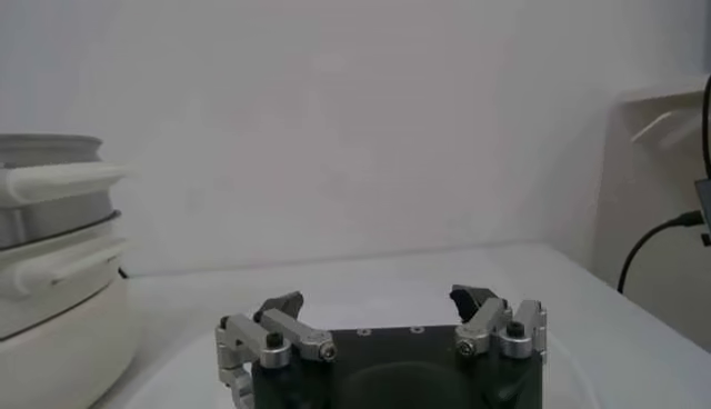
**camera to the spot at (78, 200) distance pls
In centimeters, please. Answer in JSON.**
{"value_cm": 29.0}

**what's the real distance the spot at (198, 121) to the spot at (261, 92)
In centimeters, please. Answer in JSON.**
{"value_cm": 11.5}

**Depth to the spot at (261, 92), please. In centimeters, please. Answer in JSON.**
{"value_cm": 55.6}

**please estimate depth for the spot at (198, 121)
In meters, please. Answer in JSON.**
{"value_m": 0.576}

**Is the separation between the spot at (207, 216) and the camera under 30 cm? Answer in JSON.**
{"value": false}

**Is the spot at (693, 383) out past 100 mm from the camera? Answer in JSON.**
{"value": true}

